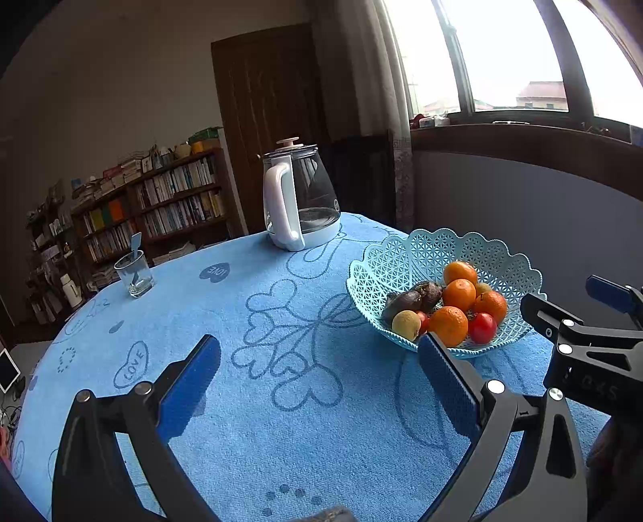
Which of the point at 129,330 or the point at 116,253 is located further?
the point at 116,253

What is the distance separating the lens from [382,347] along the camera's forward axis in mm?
226

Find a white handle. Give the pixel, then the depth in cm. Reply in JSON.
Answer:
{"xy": [276, 199], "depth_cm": 36.7}

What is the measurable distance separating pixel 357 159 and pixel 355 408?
1332 millimetres

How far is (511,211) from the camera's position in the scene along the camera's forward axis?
595 millimetres

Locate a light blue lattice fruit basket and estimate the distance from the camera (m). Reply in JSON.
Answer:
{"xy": [406, 257], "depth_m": 0.315}

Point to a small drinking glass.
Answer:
[134, 273]

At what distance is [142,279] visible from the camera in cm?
40.7

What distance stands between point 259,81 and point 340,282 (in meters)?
1.973

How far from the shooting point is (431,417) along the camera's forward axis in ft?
0.487

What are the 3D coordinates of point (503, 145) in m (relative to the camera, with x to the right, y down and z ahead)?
(0.571, -0.370, 0.536)

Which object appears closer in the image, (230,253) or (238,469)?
(238,469)

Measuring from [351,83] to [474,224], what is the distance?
3.305 feet

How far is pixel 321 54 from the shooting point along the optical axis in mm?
1259

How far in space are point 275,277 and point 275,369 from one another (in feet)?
0.580

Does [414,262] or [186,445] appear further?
[414,262]

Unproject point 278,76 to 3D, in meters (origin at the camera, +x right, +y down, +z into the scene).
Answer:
(-0.324, -1.503, 1.538)

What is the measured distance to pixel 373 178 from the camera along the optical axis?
1224 mm

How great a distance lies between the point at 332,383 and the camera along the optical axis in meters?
0.199

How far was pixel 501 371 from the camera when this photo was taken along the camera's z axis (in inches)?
6.27
